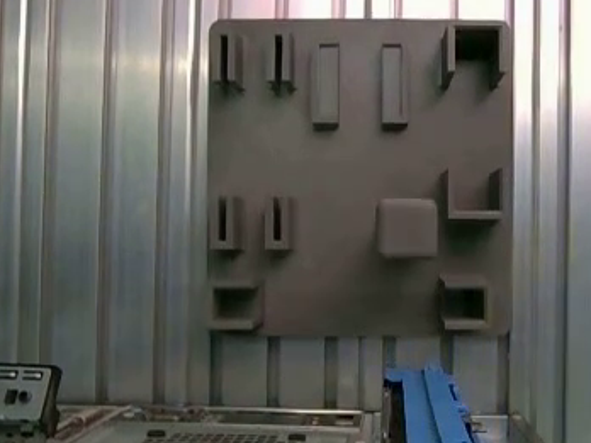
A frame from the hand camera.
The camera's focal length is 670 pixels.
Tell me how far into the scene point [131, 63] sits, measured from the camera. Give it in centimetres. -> 49.0
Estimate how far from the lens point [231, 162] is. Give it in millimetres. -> 468
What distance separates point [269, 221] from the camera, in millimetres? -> 446
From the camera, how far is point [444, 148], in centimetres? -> 44.9
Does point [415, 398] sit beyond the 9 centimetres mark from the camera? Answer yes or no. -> yes
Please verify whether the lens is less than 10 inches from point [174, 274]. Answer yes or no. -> no
